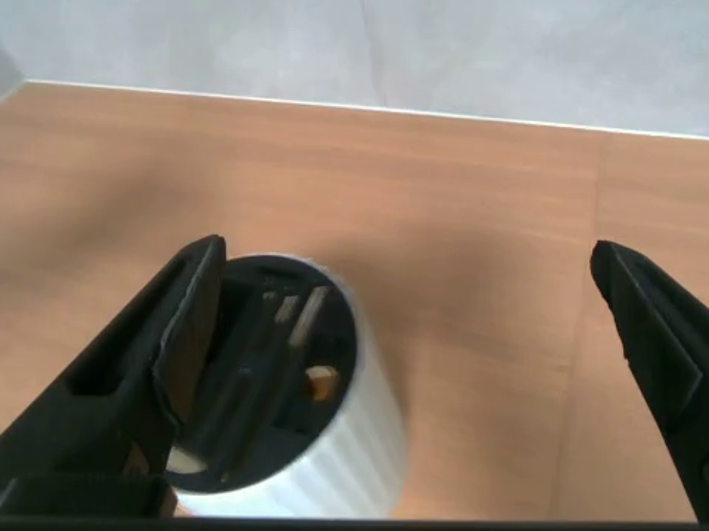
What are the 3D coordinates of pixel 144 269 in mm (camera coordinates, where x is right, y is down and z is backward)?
(-274, 5, -645)

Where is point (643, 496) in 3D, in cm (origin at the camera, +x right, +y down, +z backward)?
(23.3, 18.7, -38.0)

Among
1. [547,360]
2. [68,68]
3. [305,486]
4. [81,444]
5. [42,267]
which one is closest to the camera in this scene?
[81,444]

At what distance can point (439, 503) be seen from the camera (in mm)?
404

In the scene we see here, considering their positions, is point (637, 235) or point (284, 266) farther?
point (637, 235)

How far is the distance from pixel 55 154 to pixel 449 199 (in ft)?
2.330

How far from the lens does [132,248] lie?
67.8cm

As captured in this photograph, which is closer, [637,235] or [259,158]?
[637,235]

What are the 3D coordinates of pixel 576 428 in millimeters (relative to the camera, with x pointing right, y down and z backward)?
(198, 145, -422)

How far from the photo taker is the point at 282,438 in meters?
0.252

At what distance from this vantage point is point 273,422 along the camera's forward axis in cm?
25.9

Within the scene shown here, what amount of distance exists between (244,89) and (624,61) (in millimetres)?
586

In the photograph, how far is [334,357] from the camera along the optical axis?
27.2cm

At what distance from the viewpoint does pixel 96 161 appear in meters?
0.836

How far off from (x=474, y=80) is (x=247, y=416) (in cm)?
57.1

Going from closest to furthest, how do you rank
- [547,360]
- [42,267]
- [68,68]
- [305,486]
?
[305,486] → [547,360] → [42,267] → [68,68]

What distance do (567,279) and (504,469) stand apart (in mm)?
220

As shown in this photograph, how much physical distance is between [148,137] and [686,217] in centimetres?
82.0

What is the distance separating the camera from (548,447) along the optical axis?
41.6cm

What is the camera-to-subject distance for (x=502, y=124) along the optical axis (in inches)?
26.44

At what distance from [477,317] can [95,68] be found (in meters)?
0.881

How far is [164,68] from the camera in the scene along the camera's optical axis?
875 millimetres

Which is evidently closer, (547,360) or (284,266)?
(284,266)
